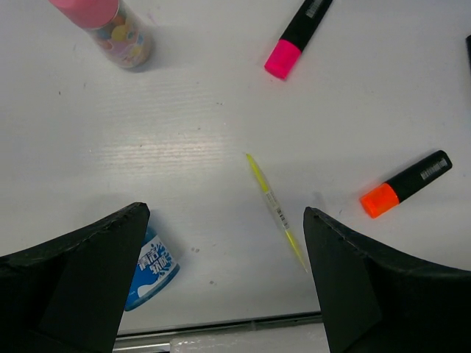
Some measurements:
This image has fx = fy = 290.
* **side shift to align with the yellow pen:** right: 1.9 inches
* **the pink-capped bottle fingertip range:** 7.1 inches
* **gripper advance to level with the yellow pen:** 3.7 inches
